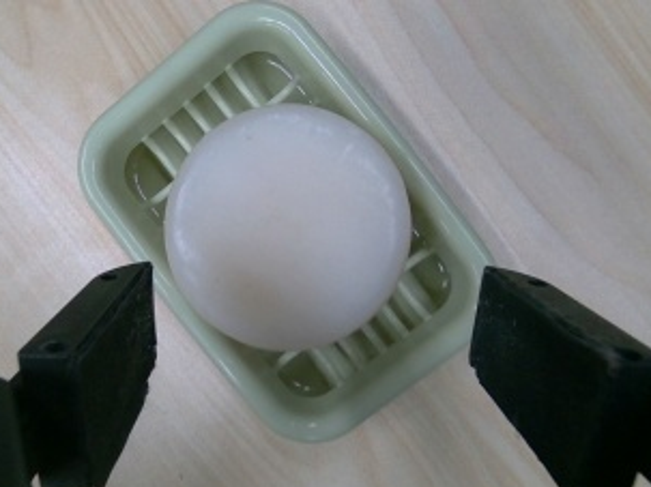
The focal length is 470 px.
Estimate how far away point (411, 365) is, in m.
0.137
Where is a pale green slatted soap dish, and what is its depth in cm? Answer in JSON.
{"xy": [119, 129], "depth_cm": 13.7}
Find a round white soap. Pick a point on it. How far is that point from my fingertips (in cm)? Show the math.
Where the fingertips would meet: pixel (304, 293), depth ≈ 11.2 cm
Round white soap: pixel (288, 222), depth ≈ 11.3 cm
Forward = object depth − fingertip depth = 11.3 − 11.2 = 0.1 cm
Right of the fingertips ≈ -0.4 cm
Down from the fingertips ≈ -1.7 cm
Straight-line distance = √(forward² + right² + down²) = √(0.1² + (-0.4)² + (-1.7)²) = 1.7 cm
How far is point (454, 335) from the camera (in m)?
0.134
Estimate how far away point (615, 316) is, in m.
0.162
